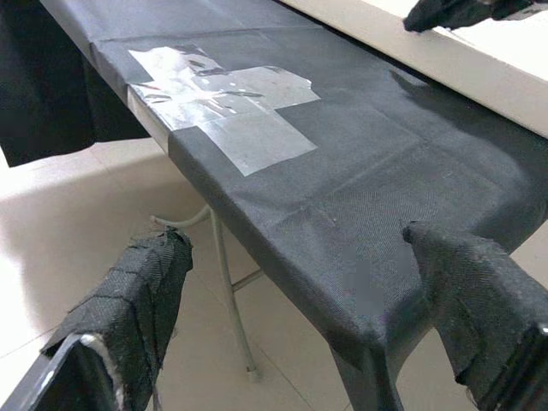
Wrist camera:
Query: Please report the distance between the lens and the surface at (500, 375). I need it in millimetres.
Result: 64
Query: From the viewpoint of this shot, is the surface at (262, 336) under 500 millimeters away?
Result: No
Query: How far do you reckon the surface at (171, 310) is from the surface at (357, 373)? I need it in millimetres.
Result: 85
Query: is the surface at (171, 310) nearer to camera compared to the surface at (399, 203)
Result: Yes
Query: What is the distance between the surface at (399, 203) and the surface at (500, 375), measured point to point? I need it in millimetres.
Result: 133
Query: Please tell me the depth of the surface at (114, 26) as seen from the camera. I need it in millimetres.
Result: 274
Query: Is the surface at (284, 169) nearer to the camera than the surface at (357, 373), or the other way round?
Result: surface at (357, 373)
